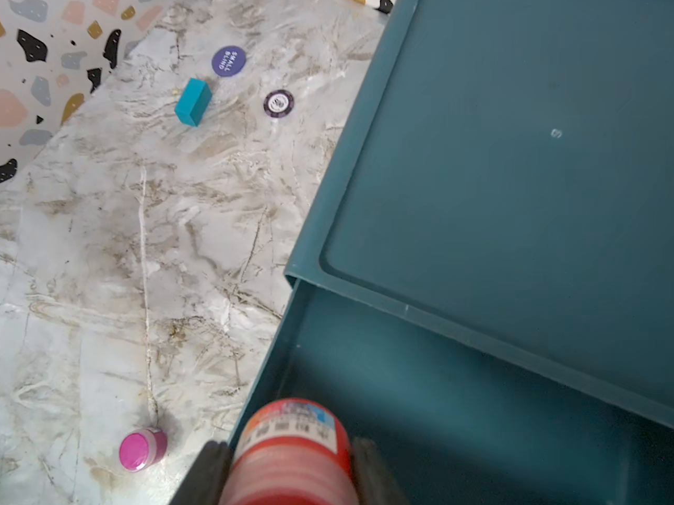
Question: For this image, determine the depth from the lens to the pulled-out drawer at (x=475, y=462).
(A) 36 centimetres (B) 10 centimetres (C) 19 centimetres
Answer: (C)

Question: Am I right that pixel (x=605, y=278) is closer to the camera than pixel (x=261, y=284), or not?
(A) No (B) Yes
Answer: (B)

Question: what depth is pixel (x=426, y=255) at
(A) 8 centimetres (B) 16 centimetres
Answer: (B)

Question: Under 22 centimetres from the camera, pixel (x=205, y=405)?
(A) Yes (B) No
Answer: (B)

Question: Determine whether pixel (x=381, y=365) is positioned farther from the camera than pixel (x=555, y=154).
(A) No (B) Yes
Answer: (B)

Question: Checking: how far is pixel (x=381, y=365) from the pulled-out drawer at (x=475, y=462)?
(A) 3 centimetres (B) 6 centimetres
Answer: (B)

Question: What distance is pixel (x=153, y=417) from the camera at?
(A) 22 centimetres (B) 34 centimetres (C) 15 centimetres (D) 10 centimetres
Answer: (B)

